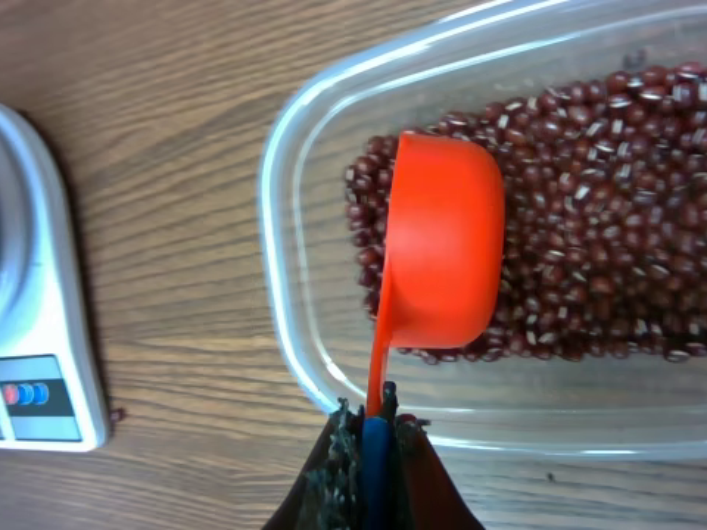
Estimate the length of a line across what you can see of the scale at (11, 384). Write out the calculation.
Physical size ≈ 21.0 cm
Opposite edges: (15, 112), (15, 448)
Size in the image = 448 - 112 = 336 px
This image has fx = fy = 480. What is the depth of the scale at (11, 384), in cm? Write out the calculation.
Distance = focal length * physical size / size in the image = 480 * 21.0 / 336 = 30.0 cm
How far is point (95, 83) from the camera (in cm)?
27.4
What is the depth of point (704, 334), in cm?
14.2
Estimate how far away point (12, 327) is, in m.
0.282
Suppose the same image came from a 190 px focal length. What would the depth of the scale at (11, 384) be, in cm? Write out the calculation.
Distance = focal length * physical size / size in the image = 190 * 21.0 / 336 = 11.9 cm
